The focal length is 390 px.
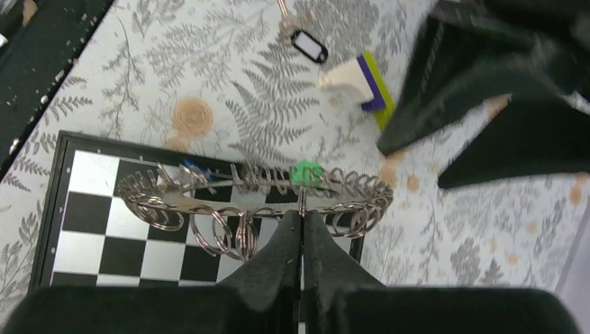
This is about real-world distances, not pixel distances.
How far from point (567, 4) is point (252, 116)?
12.45 inches

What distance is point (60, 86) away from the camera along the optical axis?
35.7 centimetres

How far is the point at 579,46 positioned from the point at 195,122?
332 mm

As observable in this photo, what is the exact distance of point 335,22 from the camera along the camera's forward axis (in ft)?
1.47

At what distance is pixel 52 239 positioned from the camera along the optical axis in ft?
1.11

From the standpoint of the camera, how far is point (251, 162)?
41.9 centimetres

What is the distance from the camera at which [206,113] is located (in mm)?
402

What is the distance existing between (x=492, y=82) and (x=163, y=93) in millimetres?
317

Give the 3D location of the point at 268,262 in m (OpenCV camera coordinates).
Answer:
(-0.006, 0.023, 0.093)

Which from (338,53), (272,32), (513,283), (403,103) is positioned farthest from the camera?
(513,283)

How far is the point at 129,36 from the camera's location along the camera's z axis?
14.79 inches

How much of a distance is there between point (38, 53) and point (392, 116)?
32.0 cm

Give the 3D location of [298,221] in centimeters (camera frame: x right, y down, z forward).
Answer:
(0.1, 1.8, 13.0)

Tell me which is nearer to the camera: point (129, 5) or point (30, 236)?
point (30, 236)

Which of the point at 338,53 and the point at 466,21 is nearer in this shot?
the point at 466,21

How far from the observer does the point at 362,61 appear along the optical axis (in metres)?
0.42

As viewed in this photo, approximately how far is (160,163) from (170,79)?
0.282ft

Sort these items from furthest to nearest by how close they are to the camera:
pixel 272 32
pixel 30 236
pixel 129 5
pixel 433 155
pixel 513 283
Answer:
1. pixel 513 283
2. pixel 433 155
3. pixel 272 32
4. pixel 129 5
5. pixel 30 236

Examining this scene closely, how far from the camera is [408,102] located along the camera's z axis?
212 mm

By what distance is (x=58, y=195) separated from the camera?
0.34 meters

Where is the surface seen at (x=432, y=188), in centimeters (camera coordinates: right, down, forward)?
(17.9, 2.8, 50.0)

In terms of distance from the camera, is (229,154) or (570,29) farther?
(229,154)

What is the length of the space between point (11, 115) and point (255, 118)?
219mm
